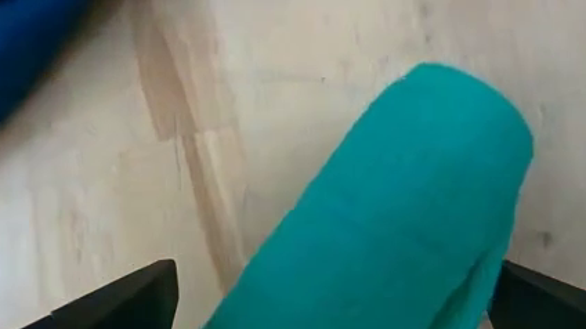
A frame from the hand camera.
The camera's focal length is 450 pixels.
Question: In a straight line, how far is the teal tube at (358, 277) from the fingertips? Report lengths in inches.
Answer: 0.6 in

